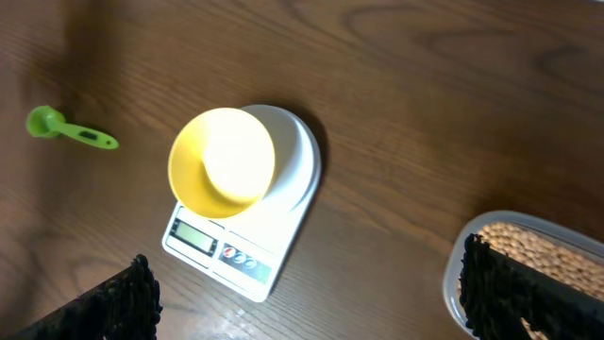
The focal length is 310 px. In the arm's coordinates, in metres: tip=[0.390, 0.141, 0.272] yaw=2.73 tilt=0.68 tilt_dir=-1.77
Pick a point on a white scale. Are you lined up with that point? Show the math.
White scale: at (236, 246)
Spot straight below the gripper: (339, 252)
Gap right in the picture ≈ -0.120 m
Gap up in the picture ≈ 0.005 m
Picture right, in the arm's axes = (cos(yaw), sin(yaw)) = (cos(2.73), sin(2.73)) = (-0.916, 0.400)
Picture up, in the arm's axes = (-sin(yaw), cos(yaw)) = (-0.400, -0.916)
Move = gap right × picture right + gap up × picture up = -0.120 × (-0.916, 0.400) + 0.005 × (-0.400, -0.916) = (0.108, -0.053) m
Goal = tip + move = (0.390, 0.141) + (0.108, -0.053) = (0.498, 0.088) m
Length of the move = √(0.108² + (-0.053)²) = 0.120 m
Lined up (within 0.02 m)? 0.120 ≥ 0.02, so no
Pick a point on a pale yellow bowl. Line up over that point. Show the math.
Pale yellow bowl: at (221, 161)
Spot straight below the gripper: (339, 252)
Gap right in the picture ≈ -0.133 m
Gap up in the picture ≈ 0.103 m
Picture right, in the arm's axes = (cos(yaw), sin(yaw)) = (cos(2.73), sin(2.73)) = (-0.916, 0.400)
Picture up, in the arm's axes = (-sin(yaw), cos(yaw)) = (-0.400, -0.916)
Move = gap right × picture right + gap up × picture up = -0.133 × (-0.916, 0.400) + 0.103 × (-0.400, -0.916) = (0.081, -0.148) m
Goal = tip + move = (0.390, 0.141) + (0.081, -0.148) = (0.471, -0.007) m
Length of the move = √(0.081² + (-0.148)²) = 0.169 m
Lined up before the move (within 0.02 m)? 0.169 ≥ 0.02, so no
